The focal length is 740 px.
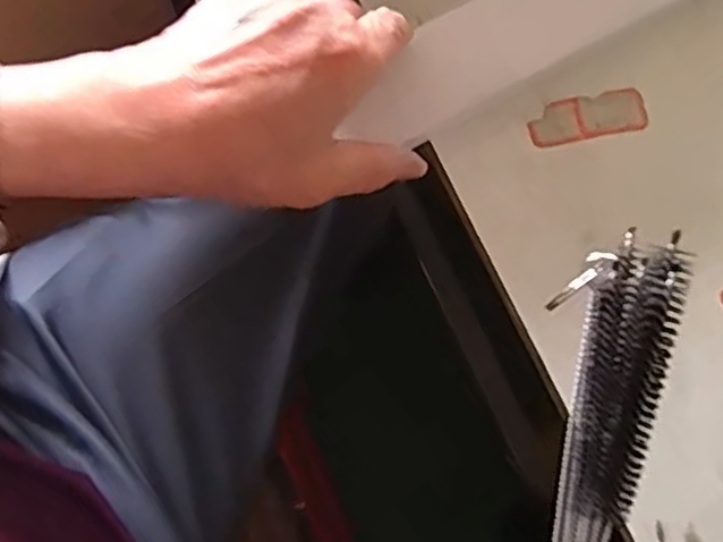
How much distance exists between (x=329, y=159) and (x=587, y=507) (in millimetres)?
161

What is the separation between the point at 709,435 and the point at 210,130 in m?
0.27

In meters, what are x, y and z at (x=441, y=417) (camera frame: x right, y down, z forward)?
(0.076, 0.140, 0.739)

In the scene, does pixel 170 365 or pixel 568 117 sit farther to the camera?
pixel 170 365

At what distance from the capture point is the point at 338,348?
76.8 cm

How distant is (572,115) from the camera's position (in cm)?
38.5

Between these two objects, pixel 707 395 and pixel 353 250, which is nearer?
pixel 707 395

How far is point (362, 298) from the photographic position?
763mm

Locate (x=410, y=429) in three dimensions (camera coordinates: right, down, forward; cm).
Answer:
(4.7, 15.2, 74.3)

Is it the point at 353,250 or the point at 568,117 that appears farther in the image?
the point at 353,250

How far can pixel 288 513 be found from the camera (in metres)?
0.55

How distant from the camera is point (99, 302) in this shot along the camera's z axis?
465 mm

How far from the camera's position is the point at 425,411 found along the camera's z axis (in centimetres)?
74.4

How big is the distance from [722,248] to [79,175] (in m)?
0.30

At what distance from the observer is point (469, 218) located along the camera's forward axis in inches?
14.87

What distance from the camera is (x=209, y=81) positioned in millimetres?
274

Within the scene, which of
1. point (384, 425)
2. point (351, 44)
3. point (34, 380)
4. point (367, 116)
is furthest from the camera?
point (384, 425)

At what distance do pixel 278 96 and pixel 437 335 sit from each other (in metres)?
0.50

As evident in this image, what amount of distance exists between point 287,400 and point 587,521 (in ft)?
1.77

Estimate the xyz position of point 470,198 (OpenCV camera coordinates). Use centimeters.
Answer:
(5.5, -3.7, 37.8)

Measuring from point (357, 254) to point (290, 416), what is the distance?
177mm

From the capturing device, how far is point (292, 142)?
0.29 metres

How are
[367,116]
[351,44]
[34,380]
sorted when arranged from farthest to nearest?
[34,380] → [367,116] → [351,44]
